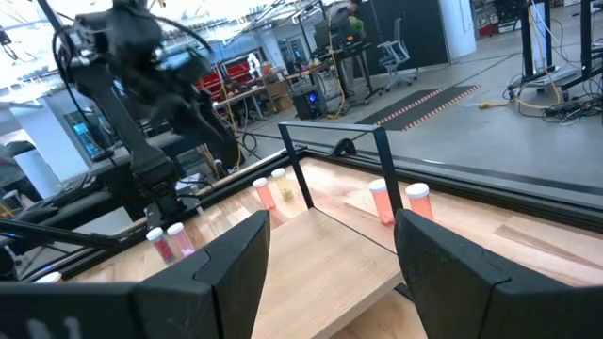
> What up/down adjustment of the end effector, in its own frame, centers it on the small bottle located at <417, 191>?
0.084 m down
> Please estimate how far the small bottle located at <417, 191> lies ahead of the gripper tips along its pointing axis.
0.211 m
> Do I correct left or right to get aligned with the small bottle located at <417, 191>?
right
